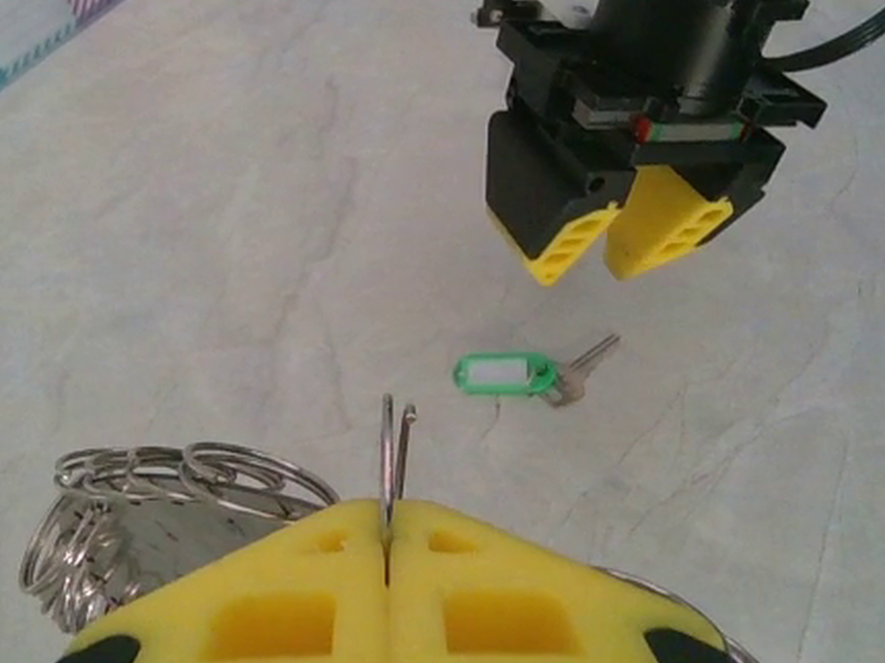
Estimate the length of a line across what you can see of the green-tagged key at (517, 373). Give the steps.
True size ≈ 4.9 cm
Edge pixels: (453, 373), (556, 373)
Size in pixels = 556 − 453 = 103 px
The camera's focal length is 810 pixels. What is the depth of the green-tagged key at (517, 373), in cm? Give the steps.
Depth = focal length × true size ÷ size in pixels = 810 × 4.9 ÷ 103 = 38.5 cm
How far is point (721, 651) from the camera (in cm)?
6.1
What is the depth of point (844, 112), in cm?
50.1
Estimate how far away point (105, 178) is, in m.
0.539
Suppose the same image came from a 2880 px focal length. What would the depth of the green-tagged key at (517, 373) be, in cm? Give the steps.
Depth = focal length × true size ÷ size in pixels = 2880 × 4.9 ÷ 103 = 137.0 cm
